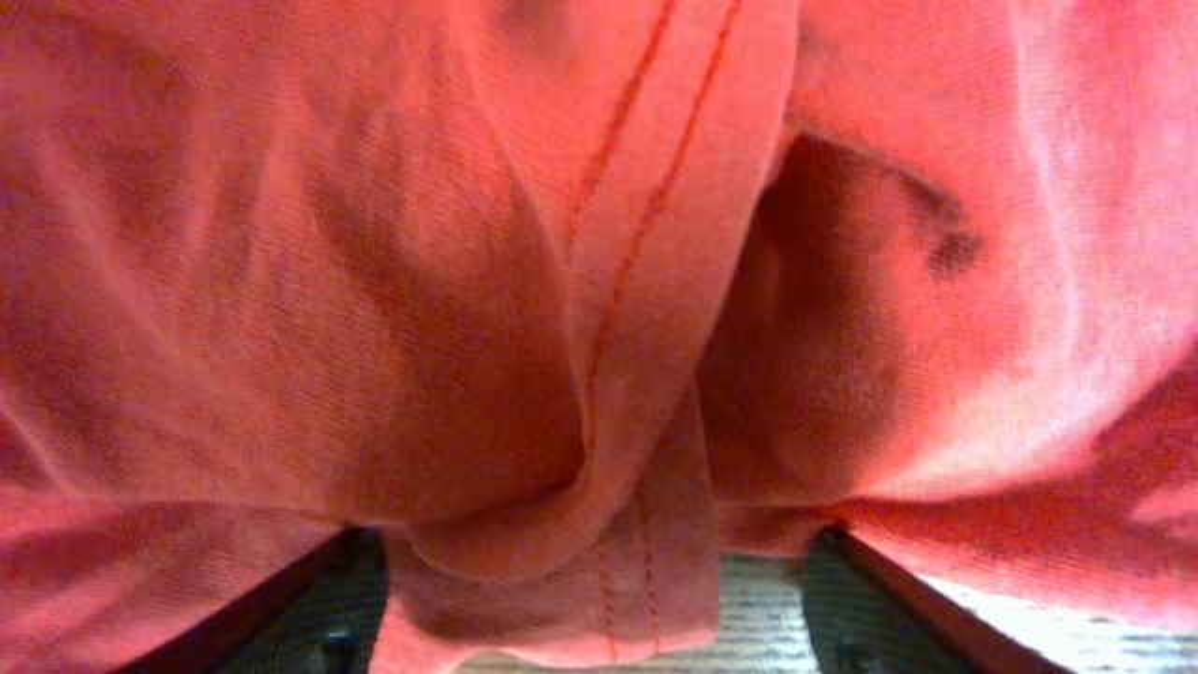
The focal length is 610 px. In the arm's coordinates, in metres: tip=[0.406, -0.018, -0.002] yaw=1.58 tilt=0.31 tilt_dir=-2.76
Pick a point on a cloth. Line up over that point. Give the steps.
Cloth: pixel (588, 289)
Spot straight below the gripper: (592, 558)
Gap right in the image ~ 0.000 m
Gap up in the image ~ 0.042 m
Image right, in the arm's axes = (cos(yaw), sin(yaw)) = (cos(1.58), sin(1.58)) = (-0.009, 1.000)
Image up, in the arm's axes = (-sin(yaw), cos(yaw)) = (-1.000, -0.009)
Move = gap right * image right + gap up * image up = 0.000 * (-0.009, 1.000) + 0.042 * (-1.000, -0.009) = (-0.042, 0.000) m
Goal = tip + move = (0.406, -0.018) + (-0.042, 0.000) = (0.364, -0.018) m
Length of the move = sqrt((-0.042)**2 + 0.000**2) = 0.042 m
Lined up before the move (within 0.02 m)? 0.042 >= 0.02, so no
